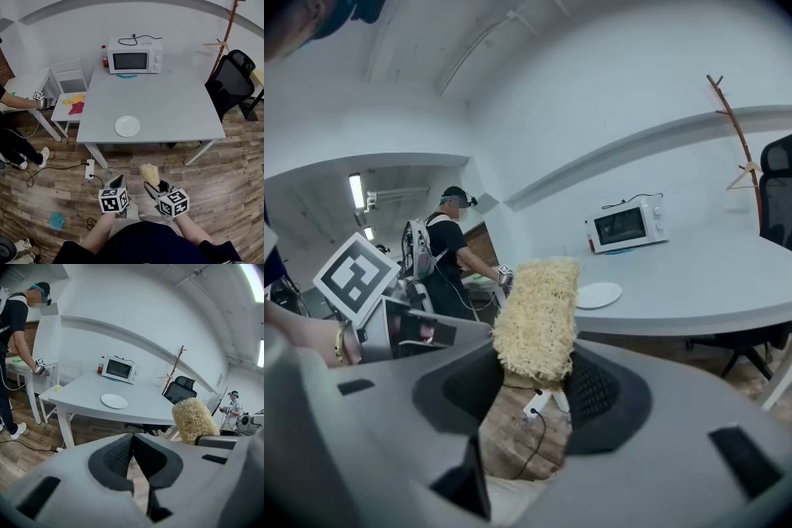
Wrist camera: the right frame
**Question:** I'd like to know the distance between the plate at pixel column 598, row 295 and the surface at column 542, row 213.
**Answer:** 136.1 centimetres.

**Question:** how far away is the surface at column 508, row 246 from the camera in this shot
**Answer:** 185.5 centimetres.

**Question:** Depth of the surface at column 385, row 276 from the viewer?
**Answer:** 10.9 centimetres.

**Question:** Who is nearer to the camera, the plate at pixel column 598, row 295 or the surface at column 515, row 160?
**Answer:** The plate at pixel column 598, row 295.

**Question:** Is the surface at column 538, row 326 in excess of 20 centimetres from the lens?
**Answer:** No.

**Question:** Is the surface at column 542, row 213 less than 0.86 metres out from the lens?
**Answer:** No.

